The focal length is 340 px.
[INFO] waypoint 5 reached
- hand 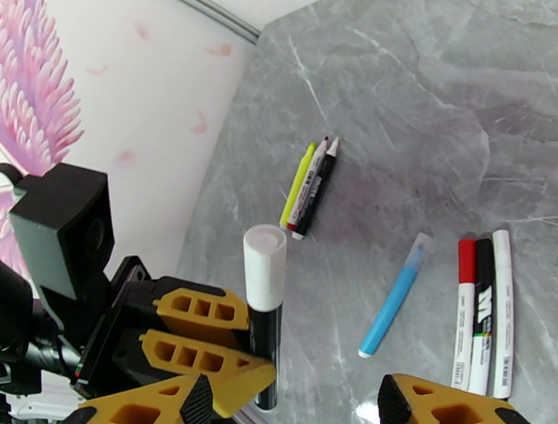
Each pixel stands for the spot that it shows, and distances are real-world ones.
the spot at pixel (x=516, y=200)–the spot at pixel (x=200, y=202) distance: 572mm
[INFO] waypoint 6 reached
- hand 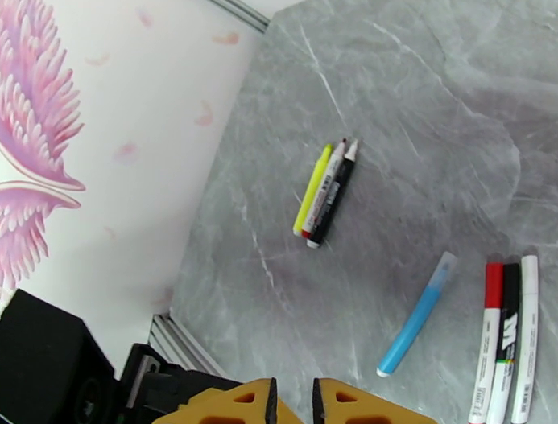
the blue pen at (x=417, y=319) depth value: 278mm
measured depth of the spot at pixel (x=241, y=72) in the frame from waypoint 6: 740mm
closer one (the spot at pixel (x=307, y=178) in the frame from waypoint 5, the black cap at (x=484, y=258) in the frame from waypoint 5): the black cap at (x=484, y=258) in the frame from waypoint 5
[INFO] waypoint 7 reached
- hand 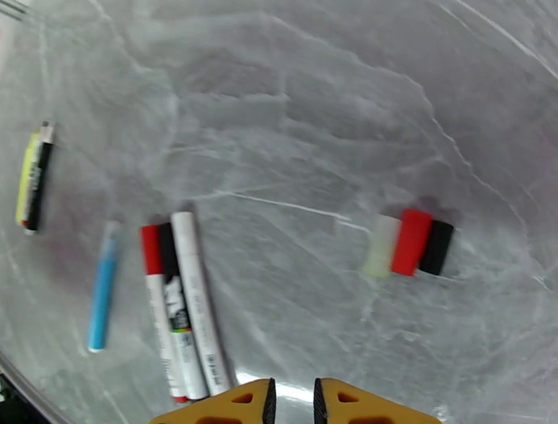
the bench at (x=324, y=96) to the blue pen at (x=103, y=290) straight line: 247mm
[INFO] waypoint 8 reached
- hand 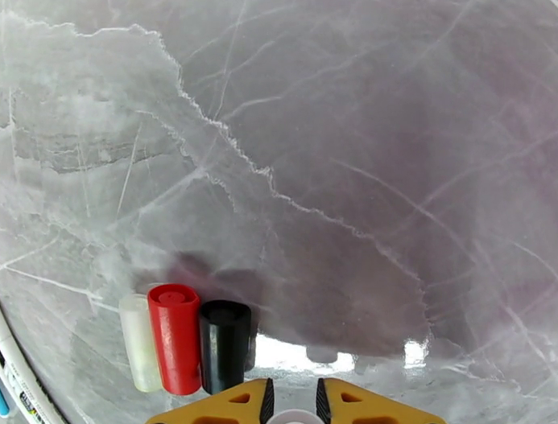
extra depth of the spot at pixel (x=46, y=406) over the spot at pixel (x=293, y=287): 45mm
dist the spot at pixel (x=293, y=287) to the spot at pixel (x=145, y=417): 109mm
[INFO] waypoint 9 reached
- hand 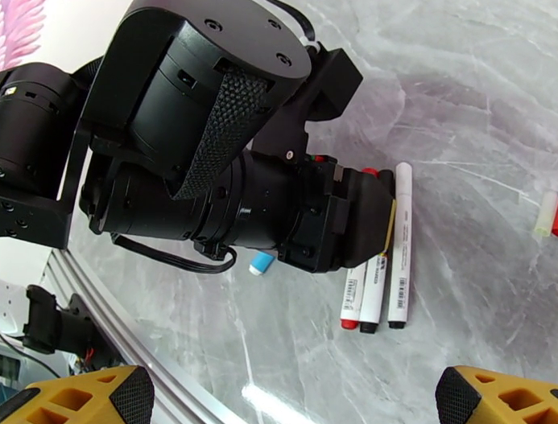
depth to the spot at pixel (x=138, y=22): 81mm
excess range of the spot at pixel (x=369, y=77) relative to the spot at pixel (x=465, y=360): 159mm
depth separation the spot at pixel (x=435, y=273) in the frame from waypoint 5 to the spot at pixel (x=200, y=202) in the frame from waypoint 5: 396mm
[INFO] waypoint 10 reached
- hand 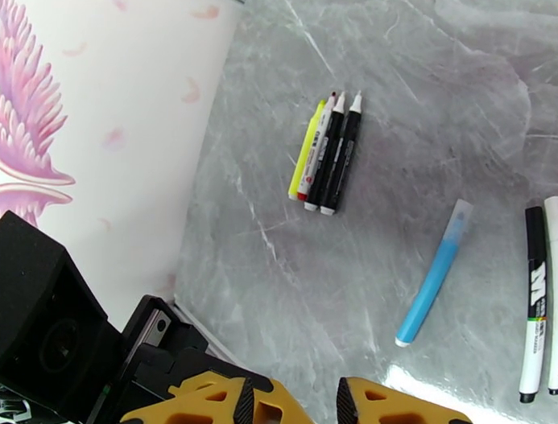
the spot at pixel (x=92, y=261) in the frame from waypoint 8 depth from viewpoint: 120mm
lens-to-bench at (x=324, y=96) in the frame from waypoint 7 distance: 224mm
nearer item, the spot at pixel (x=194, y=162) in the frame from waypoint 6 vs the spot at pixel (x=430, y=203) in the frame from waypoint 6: the spot at pixel (x=430, y=203) in the frame from waypoint 6
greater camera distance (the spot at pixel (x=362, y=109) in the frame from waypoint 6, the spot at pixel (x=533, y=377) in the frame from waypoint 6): the spot at pixel (x=362, y=109) in the frame from waypoint 6
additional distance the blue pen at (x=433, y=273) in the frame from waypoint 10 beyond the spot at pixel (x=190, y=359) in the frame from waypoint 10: 128mm
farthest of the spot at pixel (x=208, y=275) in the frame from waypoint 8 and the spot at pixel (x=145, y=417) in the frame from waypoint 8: the spot at pixel (x=145, y=417) in the frame from waypoint 8
